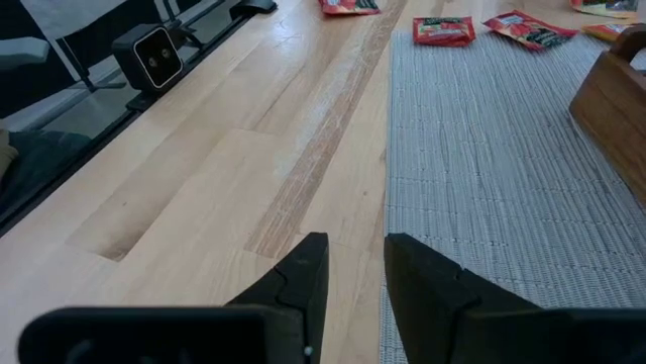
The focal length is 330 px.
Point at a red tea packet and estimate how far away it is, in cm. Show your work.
Location: (515, 24)
Edges: (491, 18), (561, 42)
Size in pixels = √((561 - 491)² + (42 - 18)²) = 74 px
True size ≈ 7.5 cm
Distance = focal length · true size / size in pixels = 330 · 7.5 / 74 = 33.4 cm
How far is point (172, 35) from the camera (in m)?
0.32
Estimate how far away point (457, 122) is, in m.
0.27
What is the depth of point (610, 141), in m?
0.23
